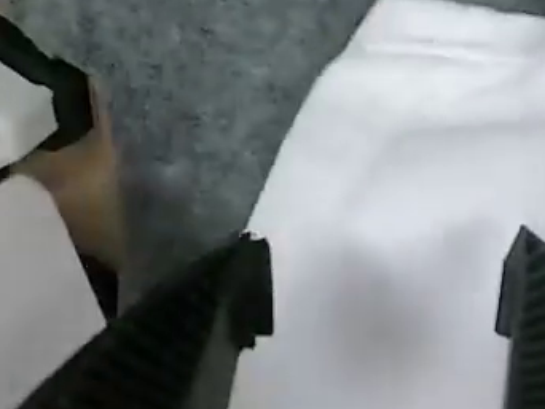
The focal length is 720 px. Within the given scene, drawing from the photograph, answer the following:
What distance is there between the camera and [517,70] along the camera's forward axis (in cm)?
12.2

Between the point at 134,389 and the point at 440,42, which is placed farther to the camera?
the point at 440,42

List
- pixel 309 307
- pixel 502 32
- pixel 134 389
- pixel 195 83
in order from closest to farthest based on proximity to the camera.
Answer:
pixel 134 389
pixel 502 32
pixel 195 83
pixel 309 307

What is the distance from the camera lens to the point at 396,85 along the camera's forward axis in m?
0.130

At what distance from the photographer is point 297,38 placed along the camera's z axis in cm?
13.0

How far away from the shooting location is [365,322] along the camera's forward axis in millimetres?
163

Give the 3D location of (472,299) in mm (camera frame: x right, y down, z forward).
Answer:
(42, 20, 151)

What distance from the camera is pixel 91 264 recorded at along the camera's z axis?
177 mm

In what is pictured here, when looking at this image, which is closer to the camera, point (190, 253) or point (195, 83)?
point (195, 83)

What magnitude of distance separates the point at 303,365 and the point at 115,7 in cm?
9.3

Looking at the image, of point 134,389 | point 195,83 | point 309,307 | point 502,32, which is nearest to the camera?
point 134,389

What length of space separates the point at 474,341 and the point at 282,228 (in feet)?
0.157

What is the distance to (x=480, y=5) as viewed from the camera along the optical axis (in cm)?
11.7

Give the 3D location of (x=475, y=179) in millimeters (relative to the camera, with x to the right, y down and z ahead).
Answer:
(38, -5, 135)

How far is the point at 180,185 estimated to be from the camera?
0.156 meters

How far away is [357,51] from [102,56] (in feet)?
0.168

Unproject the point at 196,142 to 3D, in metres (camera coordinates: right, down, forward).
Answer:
(-0.016, -0.013, 0.149)

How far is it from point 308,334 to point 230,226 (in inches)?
1.29

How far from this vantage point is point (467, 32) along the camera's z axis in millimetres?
120

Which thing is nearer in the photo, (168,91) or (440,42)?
(440,42)

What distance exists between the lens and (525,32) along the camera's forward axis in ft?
0.386

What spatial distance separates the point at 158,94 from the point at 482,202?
0.067 metres
